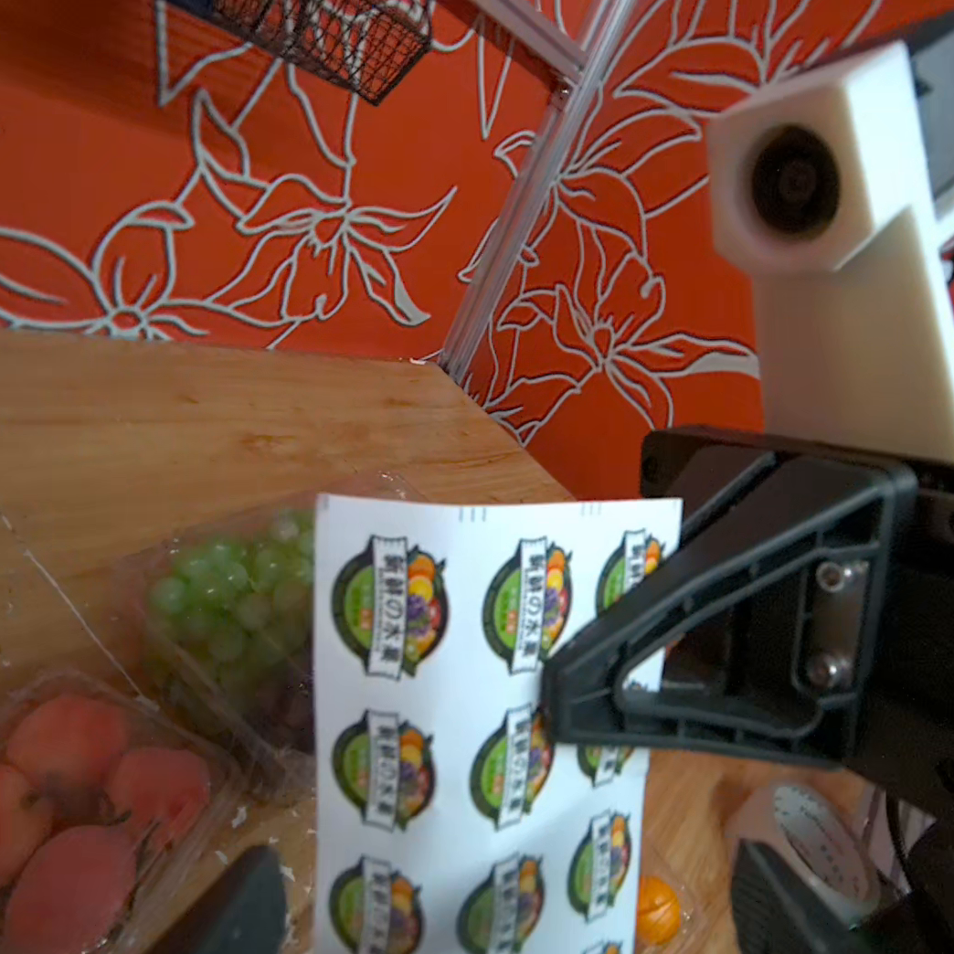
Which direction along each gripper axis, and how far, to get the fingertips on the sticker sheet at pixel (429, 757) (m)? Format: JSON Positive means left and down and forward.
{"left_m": 0.013, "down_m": -0.001, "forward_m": 0.021}
